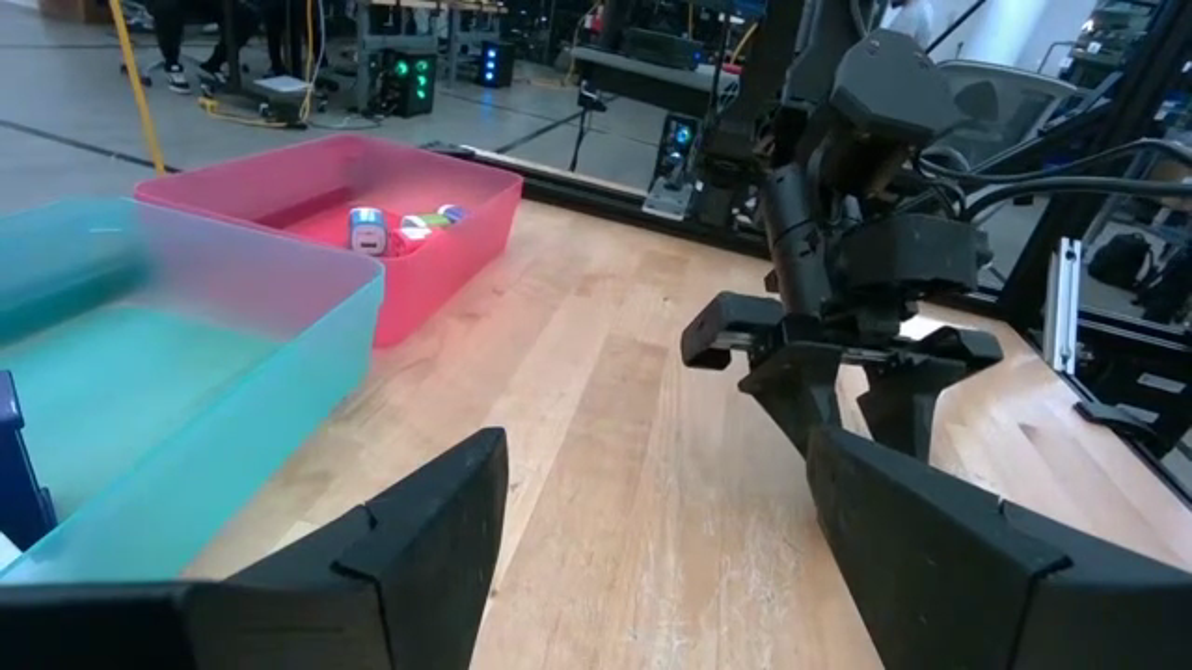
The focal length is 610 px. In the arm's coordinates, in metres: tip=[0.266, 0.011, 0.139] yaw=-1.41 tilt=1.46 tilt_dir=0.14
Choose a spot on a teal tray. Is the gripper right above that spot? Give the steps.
Teal tray: at (170, 375)
Going straight down, the gripper lands: below the picture
Error right in the picture: about -0.226 m
Error up in the picture: about 0.201 m
Picture right, in the arm's axes = (cos(yaw), sin(yaw)) = (cos(-1.41), sin(-1.41)) = (0.160, -0.987)
Picture up, in the arm's axes = (-sin(yaw), cos(yaw)) = (0.987, 0.160)
Move = error right * picture right + error up * picture up = -0.226 * (0.160, -0.987) + 0.201 * (0.987, 0.160) = (0.162, 0.255) m
New position = tip + move = (0.266, 0.011) + (0.162, 0.255) = (0.428, 0.266) m
Length of the move = sqrt(0.162^2 + 0.255^2) = 0.302 m
Lined up (within 0.02 m)? 0.302 >= 0.02, so no
